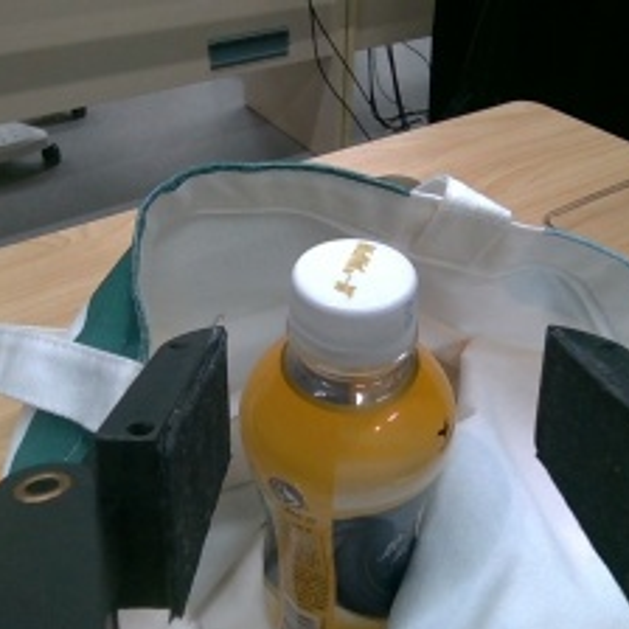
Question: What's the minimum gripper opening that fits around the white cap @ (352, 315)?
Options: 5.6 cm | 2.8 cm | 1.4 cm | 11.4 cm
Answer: 2.8 cm

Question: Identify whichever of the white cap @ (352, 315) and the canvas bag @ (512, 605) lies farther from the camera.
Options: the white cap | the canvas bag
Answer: the canvas bag

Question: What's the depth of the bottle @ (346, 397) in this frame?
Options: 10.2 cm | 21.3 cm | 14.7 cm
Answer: 14.7 cm

